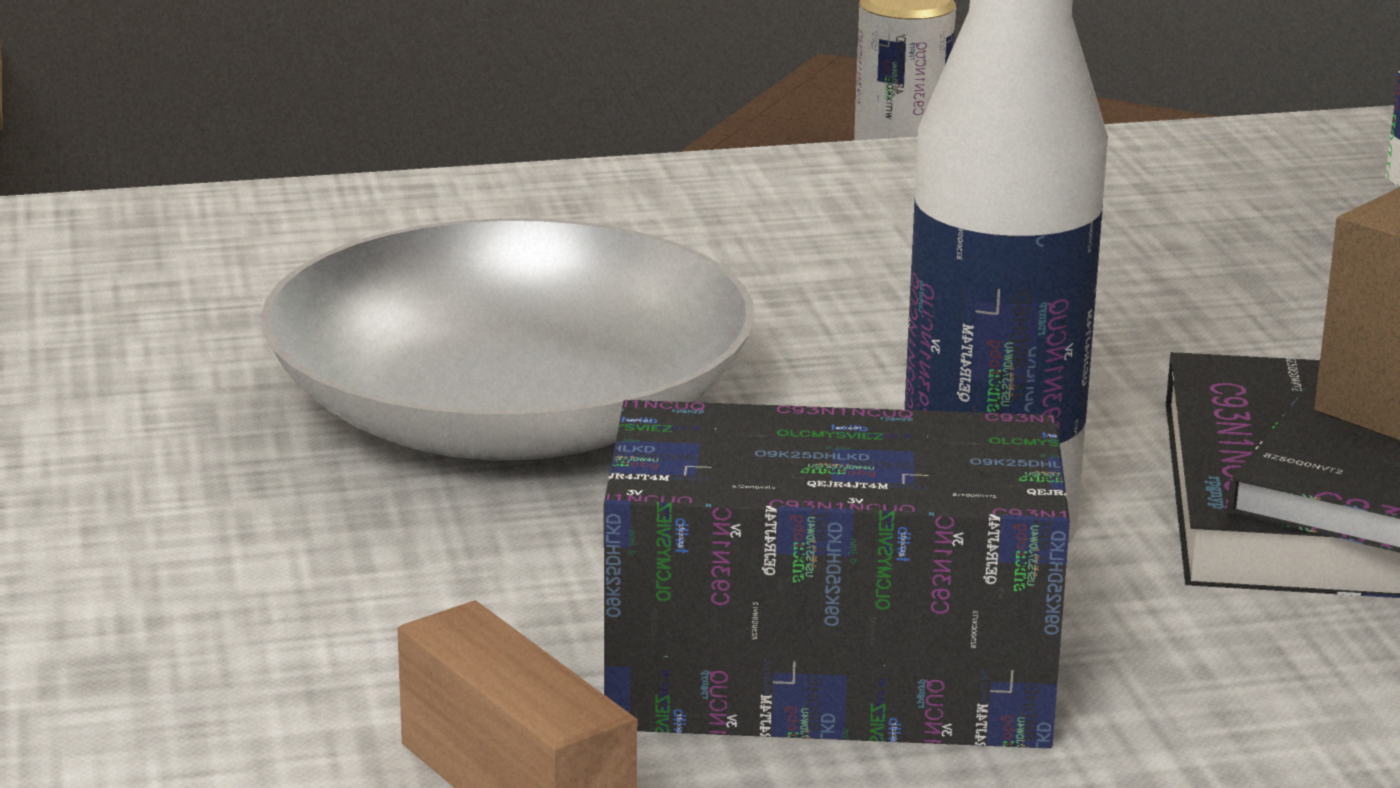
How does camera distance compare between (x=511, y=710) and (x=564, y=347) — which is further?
(x=564, y=347)

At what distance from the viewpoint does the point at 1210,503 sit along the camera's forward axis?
93.1 centimetres

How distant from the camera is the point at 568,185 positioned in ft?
4.086

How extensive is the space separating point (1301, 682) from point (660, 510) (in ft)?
0.694

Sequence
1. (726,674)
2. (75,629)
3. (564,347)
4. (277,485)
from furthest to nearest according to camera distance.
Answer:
(564,347) → (277,485) → (75,629) → (726,674)

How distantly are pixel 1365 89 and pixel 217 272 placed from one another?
276.5 cm

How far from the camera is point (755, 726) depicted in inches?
32.94

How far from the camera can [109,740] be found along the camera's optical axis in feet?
2.731

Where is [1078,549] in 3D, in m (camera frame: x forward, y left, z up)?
(0.947, -0.125, -0.051)

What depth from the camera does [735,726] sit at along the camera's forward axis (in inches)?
32.95

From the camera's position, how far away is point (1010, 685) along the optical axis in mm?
826

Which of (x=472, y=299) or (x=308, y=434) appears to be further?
(x=472, y=299)

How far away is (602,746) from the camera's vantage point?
767 mm

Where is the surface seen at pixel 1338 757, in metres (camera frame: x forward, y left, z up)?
(0.833, -0.186, -0.106)

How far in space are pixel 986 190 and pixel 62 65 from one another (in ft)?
9.793

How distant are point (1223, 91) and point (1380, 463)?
280.7cm

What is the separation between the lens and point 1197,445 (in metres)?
0.970

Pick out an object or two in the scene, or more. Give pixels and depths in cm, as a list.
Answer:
- bowl (505,333): 108.4 cm
- box (835,573): 81.4 cm
